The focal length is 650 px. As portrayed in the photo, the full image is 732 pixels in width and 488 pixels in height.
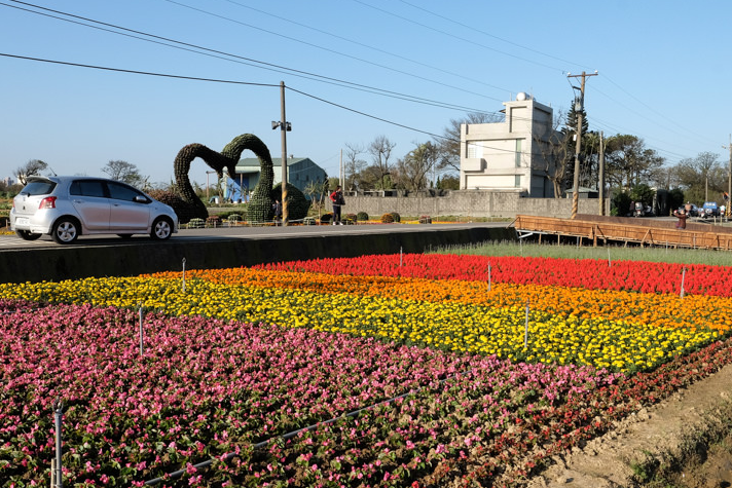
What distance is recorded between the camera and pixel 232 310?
37.9 ft

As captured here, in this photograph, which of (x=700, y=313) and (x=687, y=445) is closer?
(x=687, y=445)

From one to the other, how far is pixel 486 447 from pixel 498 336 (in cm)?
406

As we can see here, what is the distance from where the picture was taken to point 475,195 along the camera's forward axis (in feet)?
174

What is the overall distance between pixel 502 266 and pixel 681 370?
10.2 metres

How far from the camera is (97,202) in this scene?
16170 mm

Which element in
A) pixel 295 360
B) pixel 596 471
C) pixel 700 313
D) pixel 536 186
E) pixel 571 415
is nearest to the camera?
pixel 596 471

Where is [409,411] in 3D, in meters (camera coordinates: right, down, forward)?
(0.44, 1.68, 6.43)

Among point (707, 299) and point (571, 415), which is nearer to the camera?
point (571, 415)

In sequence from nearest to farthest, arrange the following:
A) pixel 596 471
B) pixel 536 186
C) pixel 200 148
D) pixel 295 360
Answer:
pixel 596 471
pixel 295 360
pixel 200 148
pixel 536 186

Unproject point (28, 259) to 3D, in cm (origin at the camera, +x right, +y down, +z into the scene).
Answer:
(-726, 34, 1425)

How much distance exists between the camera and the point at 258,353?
8.51m

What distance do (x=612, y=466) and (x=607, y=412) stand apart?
1.30 meters

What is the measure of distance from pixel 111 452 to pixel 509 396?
4.02m

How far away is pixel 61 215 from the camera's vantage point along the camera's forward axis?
51.3 feet

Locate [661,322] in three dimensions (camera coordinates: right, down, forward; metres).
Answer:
(5.07, 1.34, 10.85)

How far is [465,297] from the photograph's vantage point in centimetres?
1341

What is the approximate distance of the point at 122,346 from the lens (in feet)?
28.9

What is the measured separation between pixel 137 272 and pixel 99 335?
22.2 feet

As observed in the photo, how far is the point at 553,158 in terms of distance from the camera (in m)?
70.3

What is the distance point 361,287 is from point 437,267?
4.55m

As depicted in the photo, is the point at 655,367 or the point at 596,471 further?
the point at 655,367

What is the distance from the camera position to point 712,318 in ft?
36.9
